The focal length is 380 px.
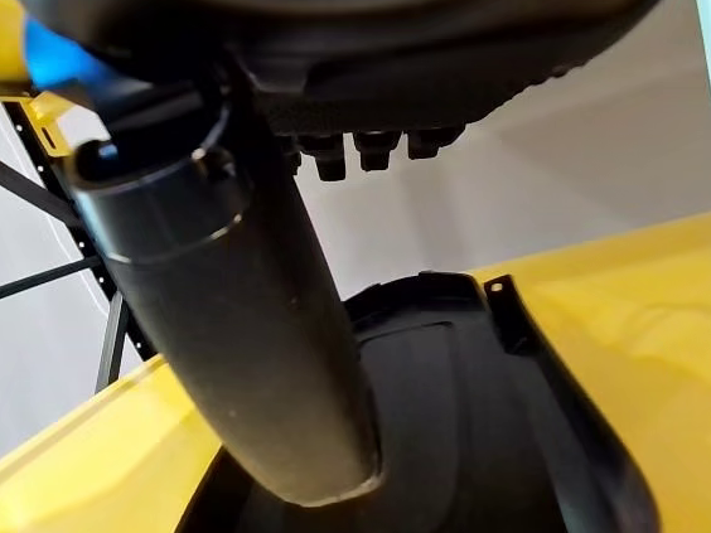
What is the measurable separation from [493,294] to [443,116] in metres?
0.154

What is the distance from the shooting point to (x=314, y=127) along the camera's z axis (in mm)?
72

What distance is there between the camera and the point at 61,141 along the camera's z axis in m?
0.506

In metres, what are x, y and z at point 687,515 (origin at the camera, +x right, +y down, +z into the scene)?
(0.108, 0.081, 0.123)

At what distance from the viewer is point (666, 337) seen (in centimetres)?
20.7

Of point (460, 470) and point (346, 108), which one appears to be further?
point (460, 470)

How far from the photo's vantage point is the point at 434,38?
0.053m

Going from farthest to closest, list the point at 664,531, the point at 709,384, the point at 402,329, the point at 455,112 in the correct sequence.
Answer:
the point at 402,329 > the point at 709,384 > the point at 664,531 > the point at 455,112

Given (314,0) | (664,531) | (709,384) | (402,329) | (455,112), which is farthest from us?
(402,329)

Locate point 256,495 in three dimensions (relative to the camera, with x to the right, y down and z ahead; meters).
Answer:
(-0.042, 0.097, 0.157)

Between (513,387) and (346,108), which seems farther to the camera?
(513,387)

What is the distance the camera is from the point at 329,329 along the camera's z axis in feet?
0.215

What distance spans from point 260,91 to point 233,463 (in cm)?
15.9

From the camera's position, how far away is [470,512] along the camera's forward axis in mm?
122

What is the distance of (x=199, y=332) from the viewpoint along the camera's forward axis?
0.187 feet

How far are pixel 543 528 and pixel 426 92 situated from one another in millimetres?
124

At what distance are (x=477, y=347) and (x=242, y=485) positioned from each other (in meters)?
0.125

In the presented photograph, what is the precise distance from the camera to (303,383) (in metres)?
0.064

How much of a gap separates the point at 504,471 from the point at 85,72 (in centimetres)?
15.0

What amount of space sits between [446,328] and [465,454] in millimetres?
82

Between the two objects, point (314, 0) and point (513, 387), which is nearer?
point (314, 0)

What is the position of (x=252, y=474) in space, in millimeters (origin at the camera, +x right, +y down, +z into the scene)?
(-20, 41, 73)

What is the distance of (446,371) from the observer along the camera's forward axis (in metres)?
0.180
